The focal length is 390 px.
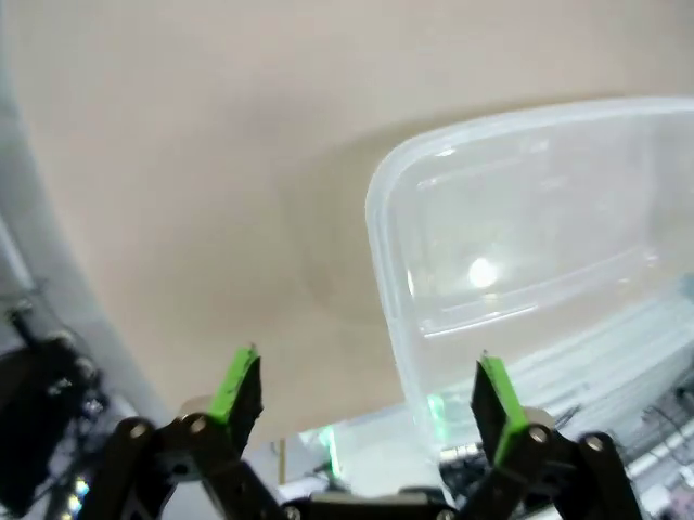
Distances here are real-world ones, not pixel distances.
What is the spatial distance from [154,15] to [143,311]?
21.6 cm

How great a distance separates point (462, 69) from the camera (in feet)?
0.87

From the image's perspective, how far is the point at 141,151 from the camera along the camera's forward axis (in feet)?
0.79

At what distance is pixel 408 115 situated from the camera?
0.27m

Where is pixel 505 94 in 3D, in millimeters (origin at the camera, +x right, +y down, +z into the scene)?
(134, -139, 275)

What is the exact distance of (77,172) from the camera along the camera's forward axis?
0.23m

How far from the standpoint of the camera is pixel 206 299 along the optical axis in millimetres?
288

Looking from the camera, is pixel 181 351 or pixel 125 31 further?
pixel 181 351

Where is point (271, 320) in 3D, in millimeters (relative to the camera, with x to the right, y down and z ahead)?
(-53, 41, 307)

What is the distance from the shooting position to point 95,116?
22.2 centimetres

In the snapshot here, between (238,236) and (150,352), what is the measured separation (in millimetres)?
120

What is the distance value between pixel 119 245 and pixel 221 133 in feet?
0.36

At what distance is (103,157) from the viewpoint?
234mm

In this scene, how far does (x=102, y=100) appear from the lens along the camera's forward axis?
0.22m

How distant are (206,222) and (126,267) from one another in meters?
0.07

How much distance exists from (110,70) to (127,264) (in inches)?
5.56

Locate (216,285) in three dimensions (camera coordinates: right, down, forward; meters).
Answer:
(-0.092, 0.013, 0.287)

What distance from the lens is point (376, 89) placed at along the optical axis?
0.26 m

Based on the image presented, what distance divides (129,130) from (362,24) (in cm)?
17.8
